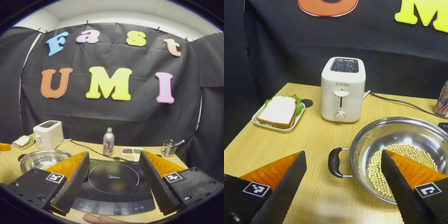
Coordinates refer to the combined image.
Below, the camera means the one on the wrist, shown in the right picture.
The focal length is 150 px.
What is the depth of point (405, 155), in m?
0.320
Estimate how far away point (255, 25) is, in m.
0.540
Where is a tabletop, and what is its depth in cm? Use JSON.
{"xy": [255, 149], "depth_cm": 29.1}
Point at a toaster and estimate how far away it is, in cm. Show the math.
Position in the image: (342, 89)
Opposite edges: (321, 88), (364, 91)
Span in the image = √((364 − 321)² + (91 − 88)²) = 43 px
Real span ≈ 11.1 cm
Distance = focal length × real span ÷ span in the image = 150 × 11.1 ÷ 43 = 38.7 cm
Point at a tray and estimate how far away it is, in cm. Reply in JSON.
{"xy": [298, 117], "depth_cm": 41.8}
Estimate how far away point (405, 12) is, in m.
0.559
